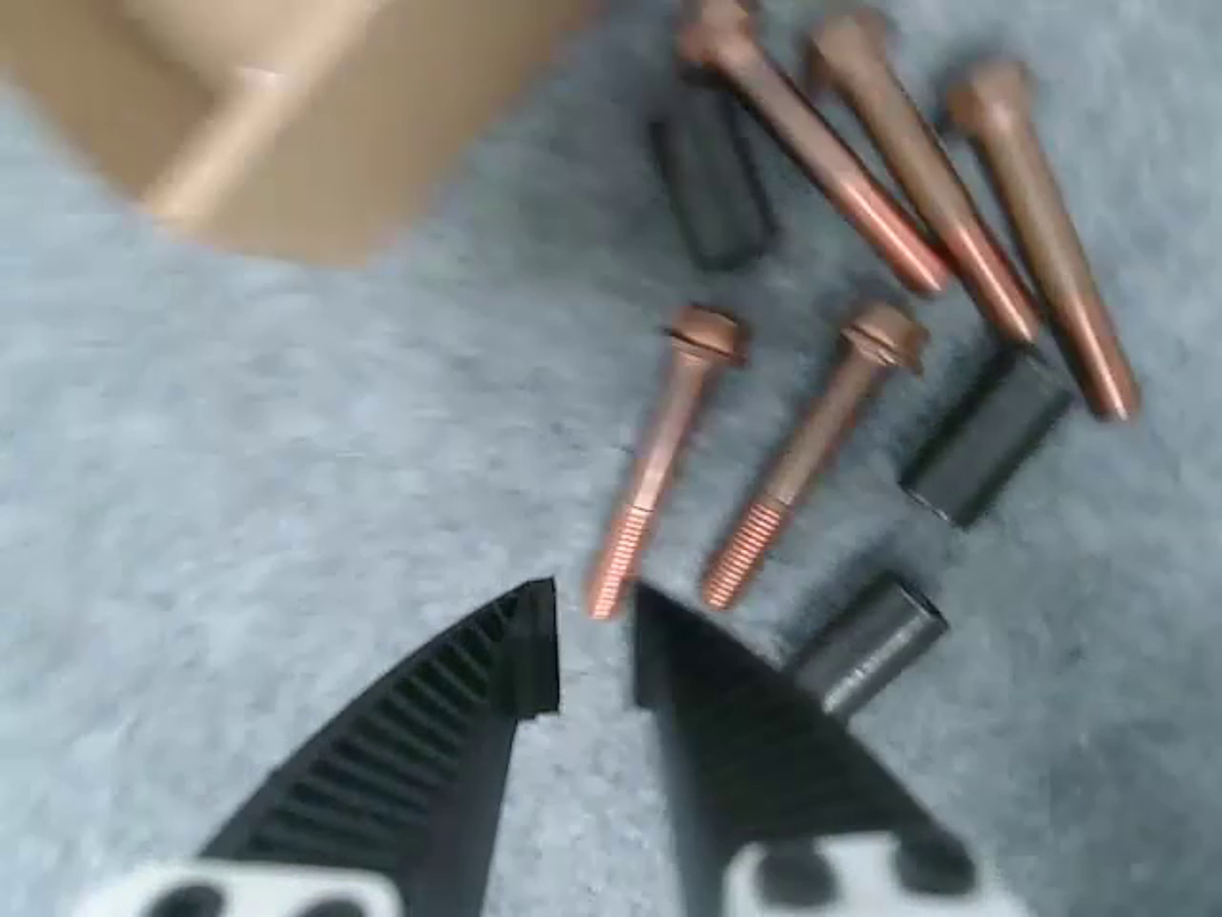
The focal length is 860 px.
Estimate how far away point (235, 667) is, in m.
0.228
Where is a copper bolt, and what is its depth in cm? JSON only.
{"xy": [884, 339], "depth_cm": 17.0}
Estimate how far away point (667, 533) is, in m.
0.199
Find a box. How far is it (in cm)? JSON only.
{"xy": [281, 128], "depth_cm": 13.6}
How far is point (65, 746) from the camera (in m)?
0.243
